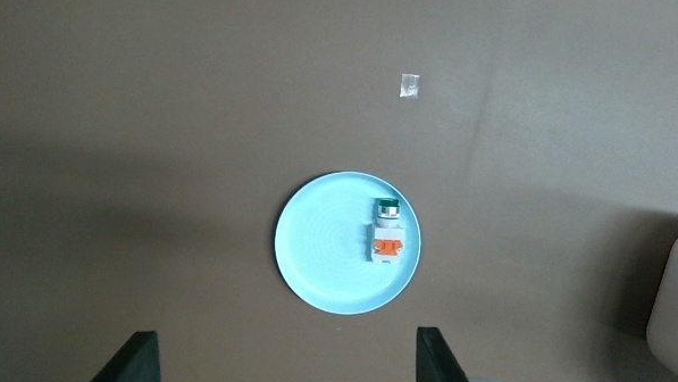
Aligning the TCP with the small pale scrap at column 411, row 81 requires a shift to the right.
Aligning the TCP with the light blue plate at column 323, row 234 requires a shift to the right.
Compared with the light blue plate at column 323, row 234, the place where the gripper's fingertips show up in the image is lower.
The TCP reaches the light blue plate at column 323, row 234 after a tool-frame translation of 1.6 centimetres right, 5.4 centimetres down and 40.1 centimetres forward.
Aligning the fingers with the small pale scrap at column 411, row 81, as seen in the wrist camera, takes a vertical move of 14.1 centimetres up.
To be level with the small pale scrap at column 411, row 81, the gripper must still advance 40.1 centimetres.
